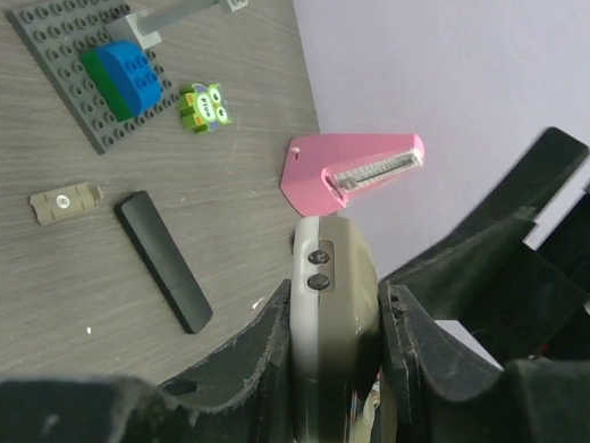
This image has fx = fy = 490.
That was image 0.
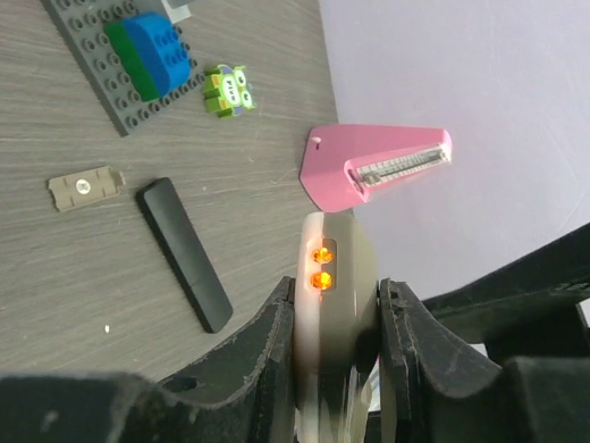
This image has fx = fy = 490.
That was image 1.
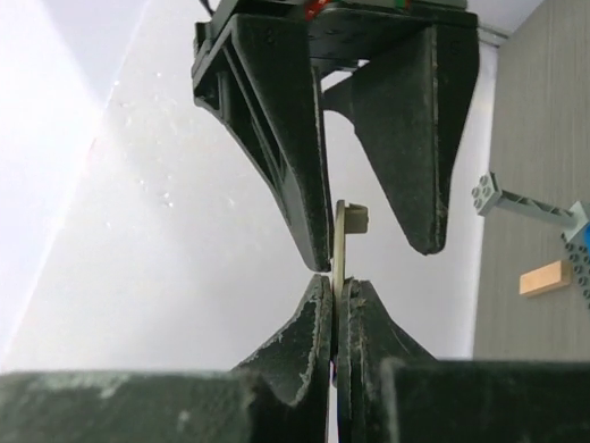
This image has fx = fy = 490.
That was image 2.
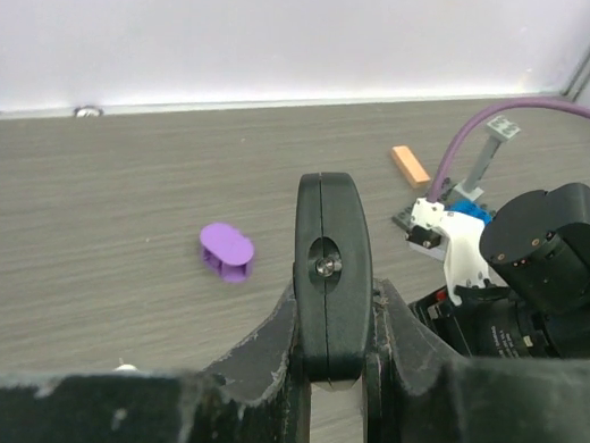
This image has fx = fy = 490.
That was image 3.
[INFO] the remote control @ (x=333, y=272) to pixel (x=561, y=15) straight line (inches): 37
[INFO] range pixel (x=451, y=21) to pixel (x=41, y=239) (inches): 26
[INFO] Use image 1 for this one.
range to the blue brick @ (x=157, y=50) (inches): 16
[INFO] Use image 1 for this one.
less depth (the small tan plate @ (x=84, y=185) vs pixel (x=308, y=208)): small tan plate @ (x=84, y=185)
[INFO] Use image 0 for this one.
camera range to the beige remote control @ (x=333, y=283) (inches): 4
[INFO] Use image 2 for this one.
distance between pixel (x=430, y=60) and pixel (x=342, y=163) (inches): 24
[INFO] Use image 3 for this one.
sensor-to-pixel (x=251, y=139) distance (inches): 27
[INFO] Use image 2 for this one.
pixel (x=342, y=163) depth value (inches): 30
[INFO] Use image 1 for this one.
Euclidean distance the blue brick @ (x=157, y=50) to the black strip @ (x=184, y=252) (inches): 7
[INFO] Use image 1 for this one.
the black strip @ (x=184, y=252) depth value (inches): 18
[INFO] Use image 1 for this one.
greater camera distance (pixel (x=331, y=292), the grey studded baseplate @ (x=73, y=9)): grey studded baseplate @ (x=73, y=9)
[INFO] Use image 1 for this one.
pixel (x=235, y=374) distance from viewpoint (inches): 3
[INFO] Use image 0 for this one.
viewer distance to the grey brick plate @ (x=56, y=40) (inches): 17
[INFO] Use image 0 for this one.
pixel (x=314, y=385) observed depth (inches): 4
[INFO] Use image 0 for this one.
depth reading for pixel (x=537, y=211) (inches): 8
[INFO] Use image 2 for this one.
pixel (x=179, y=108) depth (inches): 29
